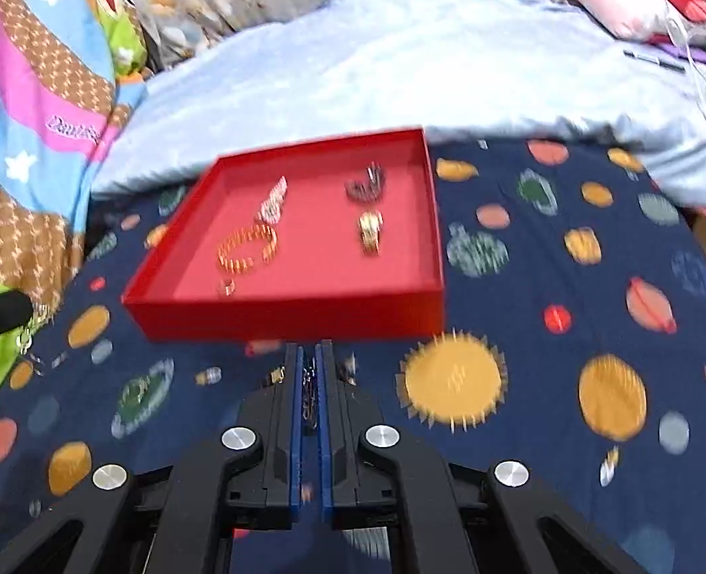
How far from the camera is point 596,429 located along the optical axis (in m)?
0.208

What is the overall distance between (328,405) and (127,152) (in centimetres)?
63.9

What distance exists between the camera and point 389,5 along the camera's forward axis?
36.52 inches

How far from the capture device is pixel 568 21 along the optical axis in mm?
770

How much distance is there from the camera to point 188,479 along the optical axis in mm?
65

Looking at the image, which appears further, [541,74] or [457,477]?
[541,74]

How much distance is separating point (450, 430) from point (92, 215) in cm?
56.8

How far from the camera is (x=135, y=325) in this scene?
0.342m

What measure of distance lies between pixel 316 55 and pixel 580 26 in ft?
2.141

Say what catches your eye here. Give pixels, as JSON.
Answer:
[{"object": "chain", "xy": [309, 394]}]

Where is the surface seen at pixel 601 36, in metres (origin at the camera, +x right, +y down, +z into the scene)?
(0.587, -0.545, 0.687)

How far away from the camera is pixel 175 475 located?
0.216 ft

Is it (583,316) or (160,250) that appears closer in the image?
(583,316)

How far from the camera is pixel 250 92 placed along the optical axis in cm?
64.7

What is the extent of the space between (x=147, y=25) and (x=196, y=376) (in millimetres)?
1128

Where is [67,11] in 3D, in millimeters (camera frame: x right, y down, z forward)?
(-609, -595, 588)

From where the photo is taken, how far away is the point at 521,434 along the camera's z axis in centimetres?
21.9

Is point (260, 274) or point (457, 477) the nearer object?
point (457, 477)
